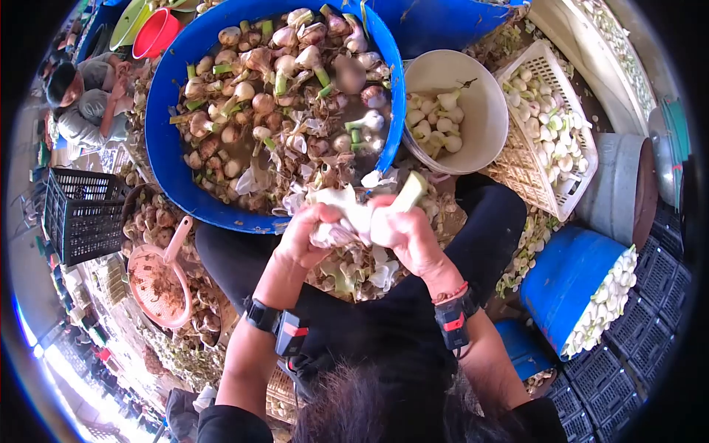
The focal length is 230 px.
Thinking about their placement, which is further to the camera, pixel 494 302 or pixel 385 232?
pixel 494 302

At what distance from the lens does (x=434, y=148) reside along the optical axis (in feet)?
2.379

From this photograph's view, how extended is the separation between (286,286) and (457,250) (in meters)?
0.332

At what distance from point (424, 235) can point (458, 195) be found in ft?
1.255

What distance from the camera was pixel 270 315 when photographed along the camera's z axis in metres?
0.268

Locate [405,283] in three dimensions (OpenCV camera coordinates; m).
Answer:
(0.106, 0.143, 0.436)

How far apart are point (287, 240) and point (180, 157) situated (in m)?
0.492

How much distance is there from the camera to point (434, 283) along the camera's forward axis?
0.950 feet

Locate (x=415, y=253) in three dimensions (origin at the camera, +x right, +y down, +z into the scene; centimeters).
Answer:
(7.9, 5.0, 27.5)

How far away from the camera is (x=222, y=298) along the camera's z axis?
0.492m

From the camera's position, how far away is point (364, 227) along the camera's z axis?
26.8 cm

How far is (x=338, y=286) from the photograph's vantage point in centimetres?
60.3

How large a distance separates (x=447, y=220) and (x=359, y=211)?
669 millimetres

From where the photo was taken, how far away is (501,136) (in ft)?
1.489

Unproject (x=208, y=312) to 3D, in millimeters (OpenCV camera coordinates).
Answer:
(-446, 305, 549)

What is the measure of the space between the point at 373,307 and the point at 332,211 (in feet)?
0.722

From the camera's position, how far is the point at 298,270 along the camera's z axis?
11.48 inches

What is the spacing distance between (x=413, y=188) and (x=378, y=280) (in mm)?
349

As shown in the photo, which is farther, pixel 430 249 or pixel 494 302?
pixel 494 302

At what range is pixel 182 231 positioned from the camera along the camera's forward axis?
39.6 centimetres
